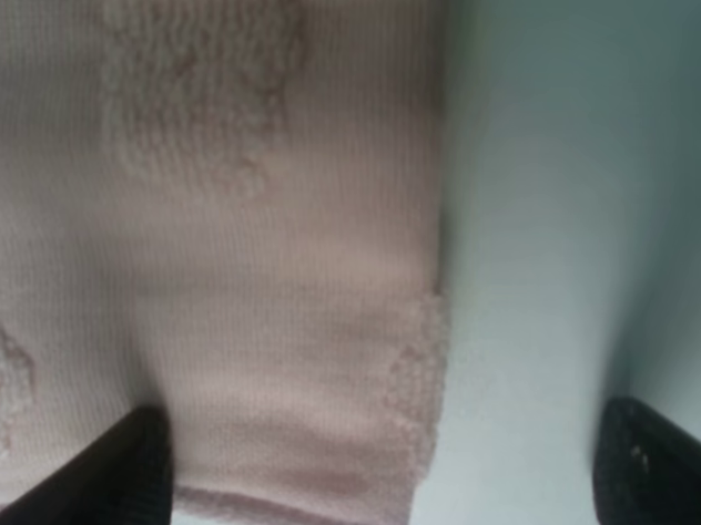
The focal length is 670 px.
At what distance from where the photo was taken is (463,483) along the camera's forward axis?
4.89 inches

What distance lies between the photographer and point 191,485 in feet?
0.405

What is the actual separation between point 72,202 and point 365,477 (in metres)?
0.069

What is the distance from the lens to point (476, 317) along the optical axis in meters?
0.111

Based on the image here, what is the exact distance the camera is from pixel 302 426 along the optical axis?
0.120m

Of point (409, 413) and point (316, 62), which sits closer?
point (316, 62)

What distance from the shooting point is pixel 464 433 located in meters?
0.120

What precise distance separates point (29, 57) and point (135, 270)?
0.116 ft

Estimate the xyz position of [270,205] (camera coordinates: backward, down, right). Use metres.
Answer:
(-0.103, -0.009, -0.012)

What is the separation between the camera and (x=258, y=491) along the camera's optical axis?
12.4cm

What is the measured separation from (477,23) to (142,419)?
7.9cm

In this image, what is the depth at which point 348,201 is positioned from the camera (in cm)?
10.3

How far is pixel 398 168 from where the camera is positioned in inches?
3.96

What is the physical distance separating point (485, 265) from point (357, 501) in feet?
0.165

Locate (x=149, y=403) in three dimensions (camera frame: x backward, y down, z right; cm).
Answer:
(-11.8, 2.5, -3.5)

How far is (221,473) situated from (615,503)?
0.066 m

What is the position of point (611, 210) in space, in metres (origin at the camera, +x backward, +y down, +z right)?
(-0.104, -0.008, 0.040)

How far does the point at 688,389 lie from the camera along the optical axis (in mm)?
114

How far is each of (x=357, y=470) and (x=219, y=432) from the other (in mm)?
26
